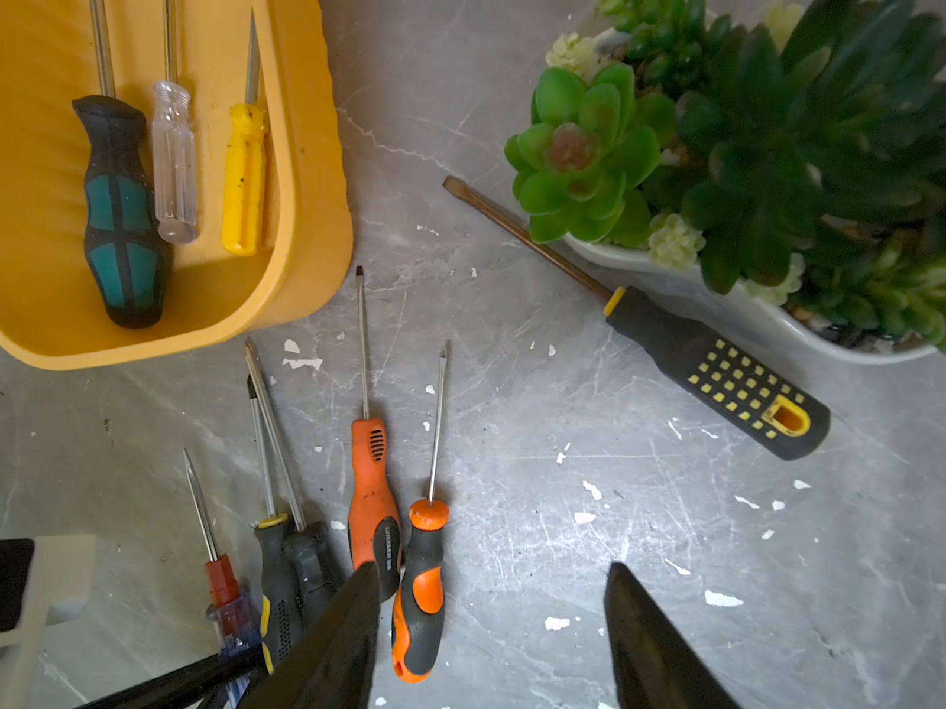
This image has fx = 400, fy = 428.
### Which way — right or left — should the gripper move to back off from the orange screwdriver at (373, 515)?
right

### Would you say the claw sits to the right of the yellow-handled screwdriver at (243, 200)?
yes

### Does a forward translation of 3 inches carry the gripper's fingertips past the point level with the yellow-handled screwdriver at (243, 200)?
no

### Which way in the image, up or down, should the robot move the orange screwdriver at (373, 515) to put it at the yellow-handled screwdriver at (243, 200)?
up

